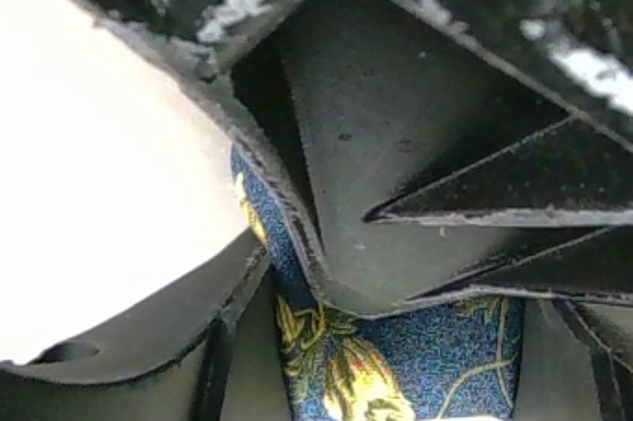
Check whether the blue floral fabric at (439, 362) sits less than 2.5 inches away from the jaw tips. yes
